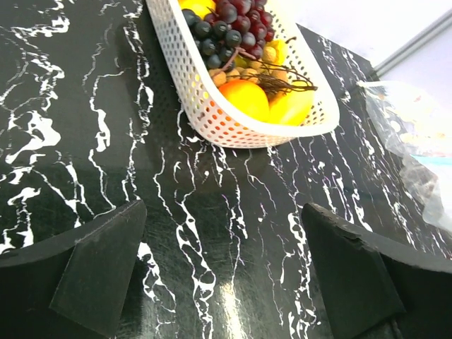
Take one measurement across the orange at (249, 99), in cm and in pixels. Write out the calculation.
Real size: about 6.4 cm
Edge pixels: (231, 81), (268, 118)
Size in pixels = sqrt((268 - 231)^2 + (118 - 81)^2) = 52 px
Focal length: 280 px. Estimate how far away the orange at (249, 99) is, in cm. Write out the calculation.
Depth = focal length * real size / size in pixels = 280 * 6.4 / 52 = 34.5 cm
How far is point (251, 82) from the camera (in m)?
0.34
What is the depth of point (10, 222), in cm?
21.5
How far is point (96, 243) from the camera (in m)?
0.10
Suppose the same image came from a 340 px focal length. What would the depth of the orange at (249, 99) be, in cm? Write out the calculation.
Depth = focal length * real size / size in pixels = 340 * 6.4 / 52 = 41.8 cm
